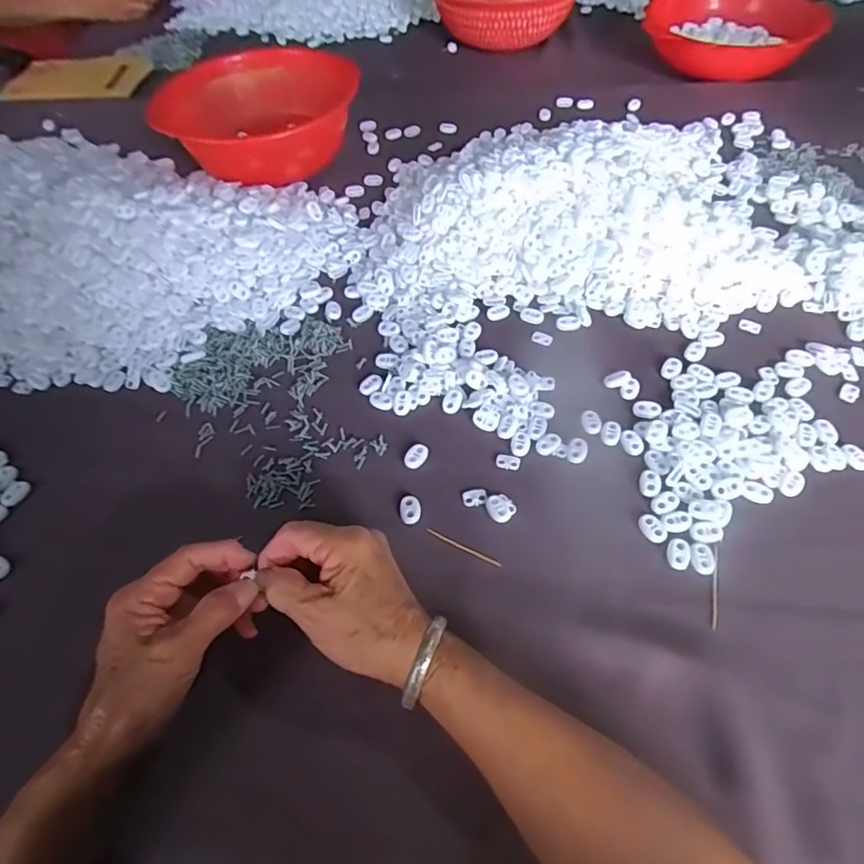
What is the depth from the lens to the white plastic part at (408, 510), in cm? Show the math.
Edges: (410, 494), (410, 525)
True size across the line of sight ~ 2.3 cm
Size in the image = 525 - 494 = 31 px
Focal length ~ 550 px
Depth = focal length * true size / size in the image = 550 * 2.3 / 31 = 40.8 cm
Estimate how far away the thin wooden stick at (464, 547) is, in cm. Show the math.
Edges: (426, 529), (501, 566)
True size across the line of sight ~ 6.2 cm
Size in the image = sqrt((501 - 426)**2 + (566 - 529)**2) = 84 px
Depth = focal length * true size / size in the image = 550 * 6.2 / 84 = 40.6 cm
